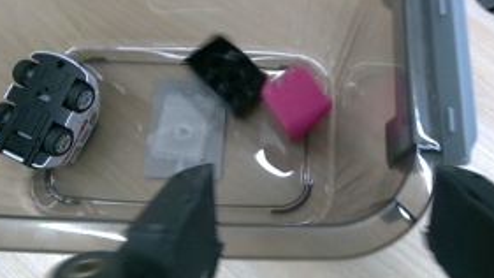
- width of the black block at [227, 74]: 0.03 m.
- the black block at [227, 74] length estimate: 0.05 m.
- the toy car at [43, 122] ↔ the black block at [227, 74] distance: 0.11 m.
